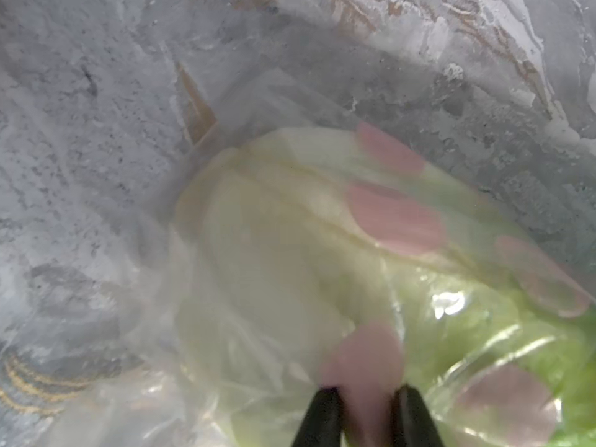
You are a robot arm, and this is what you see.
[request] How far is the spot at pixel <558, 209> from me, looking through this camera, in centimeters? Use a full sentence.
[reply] In this image, the depth of the spot at pixel <558, 209> is roughly 18.0 centimeters.
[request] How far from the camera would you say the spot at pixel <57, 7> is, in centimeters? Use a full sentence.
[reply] The distance between the lens and the spot at pixel <57, 7> is 13.6 centimeters.
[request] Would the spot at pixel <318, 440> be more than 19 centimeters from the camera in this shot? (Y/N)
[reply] N
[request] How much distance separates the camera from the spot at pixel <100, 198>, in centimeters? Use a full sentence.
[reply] The range from the camera to the spot at pixel <100, 198> is 14.6 centimeters.
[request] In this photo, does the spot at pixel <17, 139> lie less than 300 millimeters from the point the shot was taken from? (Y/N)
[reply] Y
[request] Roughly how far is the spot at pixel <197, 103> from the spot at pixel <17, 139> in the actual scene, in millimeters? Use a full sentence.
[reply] The spot at pixel <197, 103> and the spot at pixel <17, 139> sit about 52 millimeters from each other.
